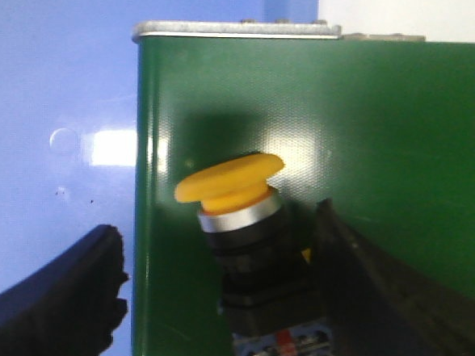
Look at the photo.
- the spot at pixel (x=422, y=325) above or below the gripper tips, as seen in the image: below
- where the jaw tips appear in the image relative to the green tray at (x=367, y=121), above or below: below
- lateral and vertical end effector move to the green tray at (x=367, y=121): 56 millimetres to the right and 33 millimetres up
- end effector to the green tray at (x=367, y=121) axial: 43 millimetres
